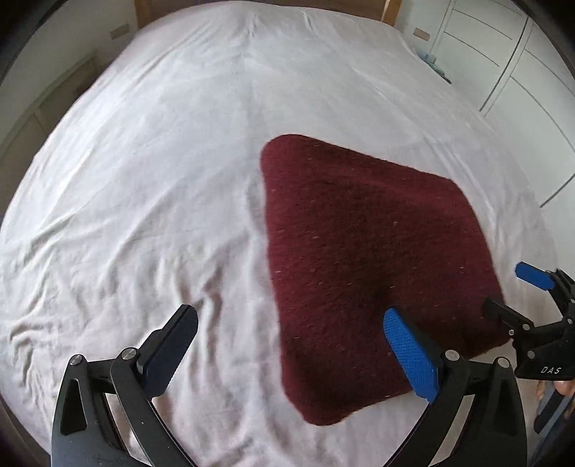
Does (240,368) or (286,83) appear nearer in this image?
(240,368)

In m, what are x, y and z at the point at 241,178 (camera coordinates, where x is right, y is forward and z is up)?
(-0.046, 0.203, 0.061)

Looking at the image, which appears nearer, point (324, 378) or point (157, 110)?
point (324, 378)

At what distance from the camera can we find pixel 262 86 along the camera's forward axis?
0.902 feet

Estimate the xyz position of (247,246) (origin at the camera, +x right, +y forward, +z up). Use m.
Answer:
(-0.034, 0.179, -0.003)

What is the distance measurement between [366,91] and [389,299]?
34.5 centimetres

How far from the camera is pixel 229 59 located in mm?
328

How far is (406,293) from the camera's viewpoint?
0.137 metres

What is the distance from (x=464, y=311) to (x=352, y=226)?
0.380ft

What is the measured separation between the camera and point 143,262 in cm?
17.2

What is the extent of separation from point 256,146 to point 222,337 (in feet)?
0.618

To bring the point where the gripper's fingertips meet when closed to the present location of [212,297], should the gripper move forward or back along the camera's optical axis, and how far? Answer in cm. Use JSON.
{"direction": "forward", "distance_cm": 3.3}

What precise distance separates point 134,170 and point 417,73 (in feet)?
2.356

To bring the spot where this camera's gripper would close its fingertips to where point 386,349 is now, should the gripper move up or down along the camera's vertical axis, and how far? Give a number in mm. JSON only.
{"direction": "down", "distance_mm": 35}

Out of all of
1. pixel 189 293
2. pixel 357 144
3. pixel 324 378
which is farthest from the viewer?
pixel 357 144

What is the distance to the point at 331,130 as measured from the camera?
9.37 inches

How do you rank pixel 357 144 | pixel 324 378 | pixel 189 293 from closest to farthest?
pixel 324 378
pixel 189 293
pixel 357 144

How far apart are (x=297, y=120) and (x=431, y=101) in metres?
0.357

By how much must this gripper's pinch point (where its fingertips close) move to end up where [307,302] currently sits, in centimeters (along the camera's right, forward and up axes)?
(1.1, 0.4, -0.3)

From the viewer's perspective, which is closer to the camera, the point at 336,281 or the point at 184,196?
the point at 336,281

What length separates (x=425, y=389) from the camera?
58 millimetres

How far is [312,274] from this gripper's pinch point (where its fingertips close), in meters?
0.022

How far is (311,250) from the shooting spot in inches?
5.68

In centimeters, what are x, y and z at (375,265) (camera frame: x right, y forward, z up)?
(5.7, 14.0, -1.6)

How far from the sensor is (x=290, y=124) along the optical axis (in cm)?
23.7

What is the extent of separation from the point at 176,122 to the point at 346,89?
264mm

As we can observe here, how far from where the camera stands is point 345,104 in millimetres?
268
